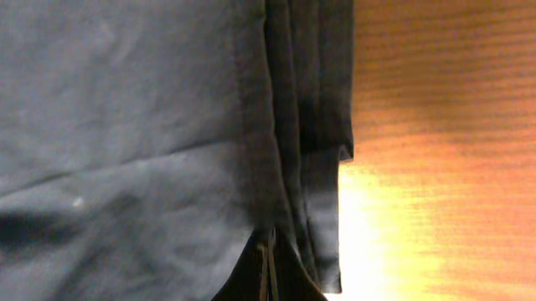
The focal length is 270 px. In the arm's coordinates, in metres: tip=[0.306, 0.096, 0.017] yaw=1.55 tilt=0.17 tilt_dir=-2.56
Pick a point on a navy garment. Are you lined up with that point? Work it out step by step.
Navy garment: at (155, 136)
Where the gripper would land: (269, 221)
Error right in the image ~ -0.047 m
Error up in the image ~ 0.034 m
Image right, in the arm's axes = (cos(yaw), sin(yaw)) = (cos(1.55), sin(1.55)) = (0.021, 1.000)
Image up, in the arm's axes = (-sin(yaw), cos(yaw)) = (-1.000, 0.021)
Move = error right * image right + error up * image up = -0.047 * (0.021, 1.000) + 0.034 * (-1.000, 0.021) = (-0.035, -0.046) m
Goal = tip + move = (0.306, 0.096) + (-0.035, -0.046) = (0.271, 0.050) m
Length of the move = sqrt((-0.035)**2 + (-0.046)**2) = 0.058 m
Lined up (within 0.02 m)? 0.058 >= 0.02, so no
